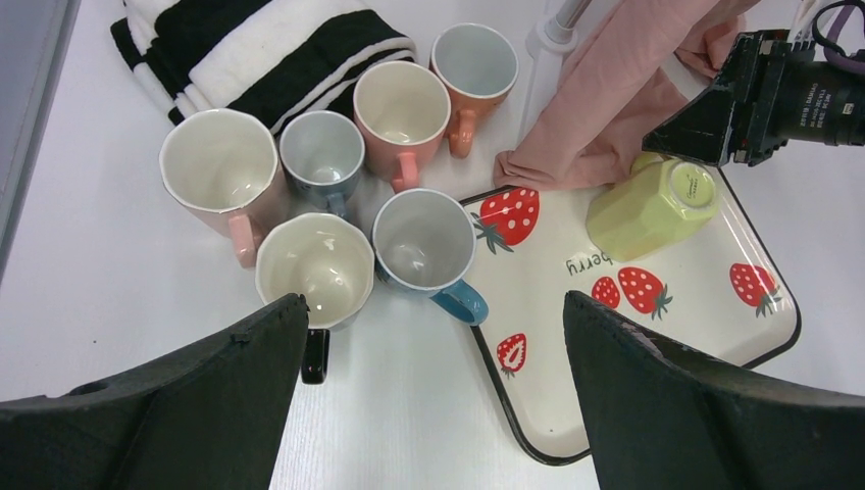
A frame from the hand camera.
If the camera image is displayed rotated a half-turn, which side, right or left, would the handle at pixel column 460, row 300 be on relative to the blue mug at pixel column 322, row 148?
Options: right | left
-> left
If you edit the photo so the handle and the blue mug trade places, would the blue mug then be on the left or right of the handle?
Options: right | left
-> right
